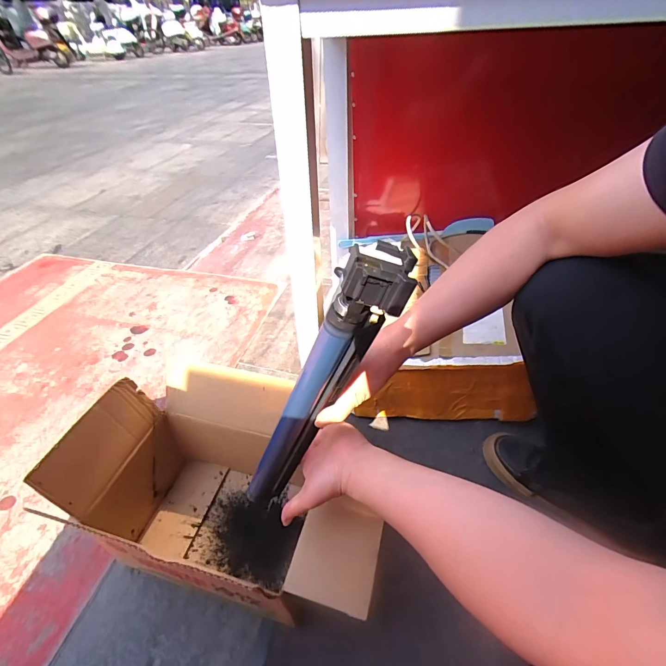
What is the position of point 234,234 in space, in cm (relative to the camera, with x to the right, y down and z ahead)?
(-39.5, -39.7, 148.0)

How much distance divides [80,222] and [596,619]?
2.001 metres

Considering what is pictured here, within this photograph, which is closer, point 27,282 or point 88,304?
point 88,304

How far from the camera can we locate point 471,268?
41.0 centimetres

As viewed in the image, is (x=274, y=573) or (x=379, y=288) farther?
(x=274, y=573)

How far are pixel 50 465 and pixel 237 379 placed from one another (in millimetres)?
265

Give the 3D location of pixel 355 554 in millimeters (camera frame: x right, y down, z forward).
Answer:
(28, 279, 463)

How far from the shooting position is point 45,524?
0.653 meters

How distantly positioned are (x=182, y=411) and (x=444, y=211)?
1131 mm

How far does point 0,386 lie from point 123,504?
566 mm

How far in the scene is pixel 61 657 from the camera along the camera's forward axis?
1.701ft

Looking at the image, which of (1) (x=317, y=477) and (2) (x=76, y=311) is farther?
(2) (x=76, y=311)

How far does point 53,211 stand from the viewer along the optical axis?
171.5cm

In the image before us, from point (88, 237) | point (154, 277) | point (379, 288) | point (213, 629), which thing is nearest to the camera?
point (379, 288)

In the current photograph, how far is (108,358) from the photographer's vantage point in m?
0.968

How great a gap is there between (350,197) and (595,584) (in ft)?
3.149

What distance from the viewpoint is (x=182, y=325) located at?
41.51 inches

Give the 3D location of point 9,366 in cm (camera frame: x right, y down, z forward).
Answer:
(-84.4, 8.9, 95.8)

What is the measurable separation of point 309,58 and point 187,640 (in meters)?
0.870

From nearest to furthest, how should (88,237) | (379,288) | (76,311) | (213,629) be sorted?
1. (379,288)
2. (213,629)
3. (76,311)
4. (88,237)

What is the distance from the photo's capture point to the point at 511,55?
1183 millimetres

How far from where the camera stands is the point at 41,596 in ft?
1.879

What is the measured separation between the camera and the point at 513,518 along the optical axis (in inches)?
11.20
